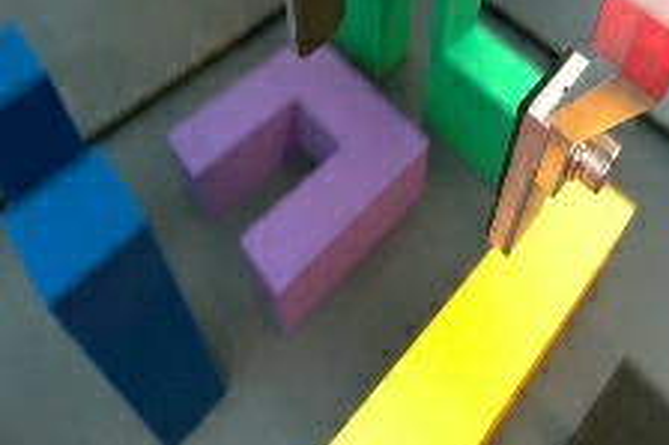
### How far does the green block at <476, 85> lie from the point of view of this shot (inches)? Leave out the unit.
9.9

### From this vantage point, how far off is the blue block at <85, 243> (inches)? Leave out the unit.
5.2

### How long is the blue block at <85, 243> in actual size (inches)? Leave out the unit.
4.0

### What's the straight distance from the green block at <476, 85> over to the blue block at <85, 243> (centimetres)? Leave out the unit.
19.0

